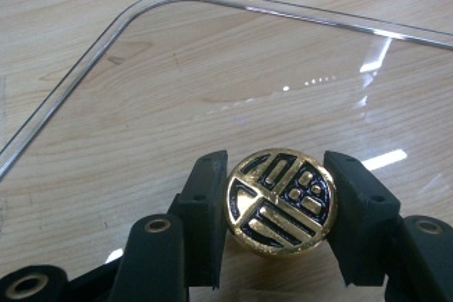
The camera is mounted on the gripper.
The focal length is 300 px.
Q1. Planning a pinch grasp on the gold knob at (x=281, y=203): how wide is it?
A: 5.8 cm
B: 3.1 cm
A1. B

